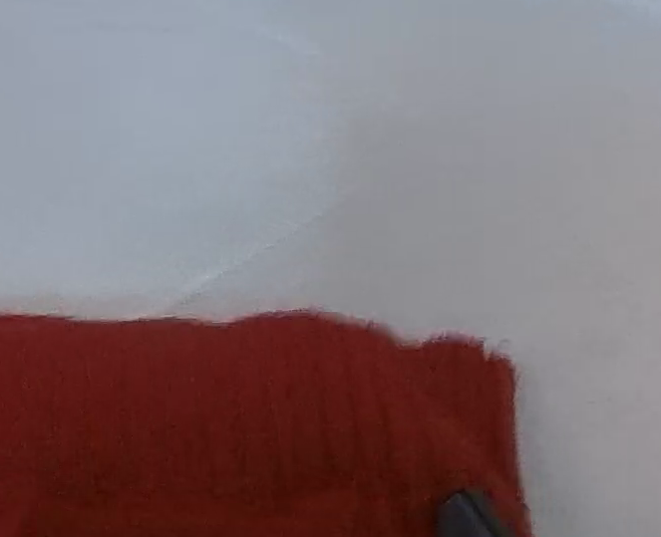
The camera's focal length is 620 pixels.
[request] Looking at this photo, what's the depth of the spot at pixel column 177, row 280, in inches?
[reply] about 7.5 inches
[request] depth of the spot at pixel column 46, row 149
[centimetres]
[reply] about 22.8 centimetres
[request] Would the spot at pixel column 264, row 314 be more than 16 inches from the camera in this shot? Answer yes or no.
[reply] no
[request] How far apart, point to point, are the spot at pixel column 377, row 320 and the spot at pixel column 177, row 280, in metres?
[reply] about 0.063 metres
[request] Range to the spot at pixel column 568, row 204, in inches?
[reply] about 9.0 inches
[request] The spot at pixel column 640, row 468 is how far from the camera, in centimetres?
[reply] about 16.2 centimetres
